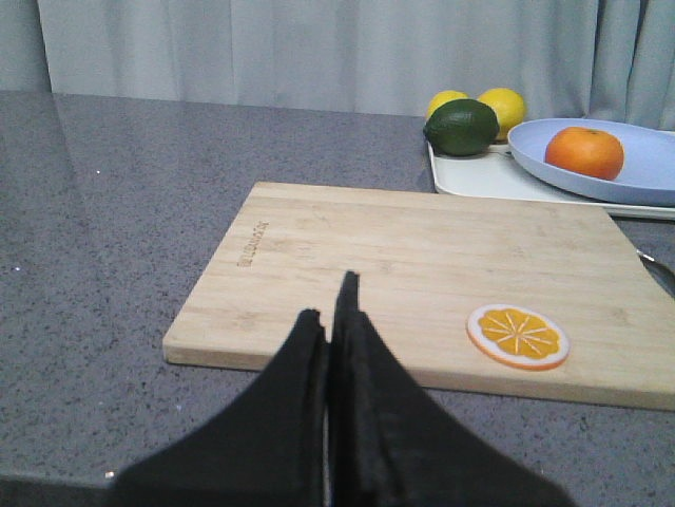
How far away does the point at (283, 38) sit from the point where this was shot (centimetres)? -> Around 75.6 centimeters
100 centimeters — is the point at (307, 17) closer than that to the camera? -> Yep
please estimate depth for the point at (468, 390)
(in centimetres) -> Around 29.5 centimeters
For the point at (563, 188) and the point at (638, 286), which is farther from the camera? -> The point at (563, 188)
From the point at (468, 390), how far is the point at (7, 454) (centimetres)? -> Around 23.7 centimeters
